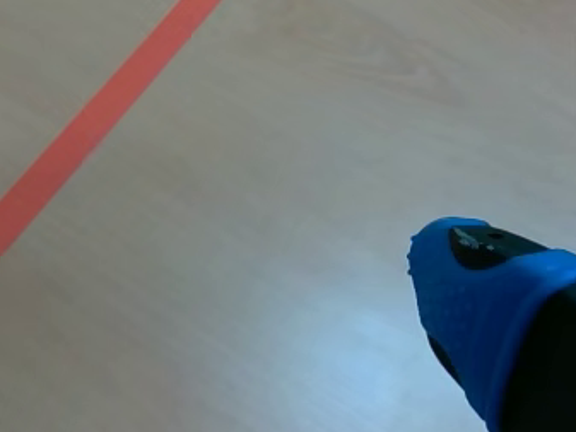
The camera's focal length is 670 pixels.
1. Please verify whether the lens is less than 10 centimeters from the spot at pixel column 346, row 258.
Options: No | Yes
No
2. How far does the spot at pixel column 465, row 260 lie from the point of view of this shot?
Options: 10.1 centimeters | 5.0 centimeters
10.1 centimeters
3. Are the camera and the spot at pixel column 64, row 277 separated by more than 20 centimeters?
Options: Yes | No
Yes
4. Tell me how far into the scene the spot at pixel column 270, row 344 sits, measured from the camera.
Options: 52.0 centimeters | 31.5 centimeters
31.5 centimeters
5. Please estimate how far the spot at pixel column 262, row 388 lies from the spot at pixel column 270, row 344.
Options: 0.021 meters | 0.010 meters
0.021 meters
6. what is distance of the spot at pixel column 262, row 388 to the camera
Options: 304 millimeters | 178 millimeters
304 millimeters
